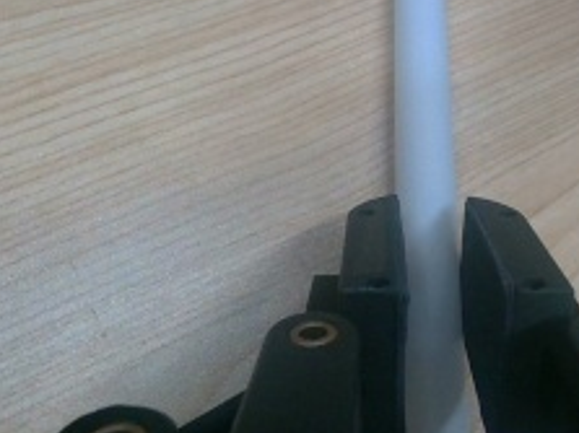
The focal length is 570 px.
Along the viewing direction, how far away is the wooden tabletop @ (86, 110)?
Estimated at 12.9 centimeters.
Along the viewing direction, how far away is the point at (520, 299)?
Estimated at 7.0 centimeters.
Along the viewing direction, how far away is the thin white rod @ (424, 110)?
Estimated at 10.3 centimeters.
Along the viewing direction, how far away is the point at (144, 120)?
Estimated at 12.8 centimeters.
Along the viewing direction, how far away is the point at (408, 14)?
Estimated at 11.9 centimeters.
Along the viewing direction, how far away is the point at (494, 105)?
Estimated at 12.5 centimeters.
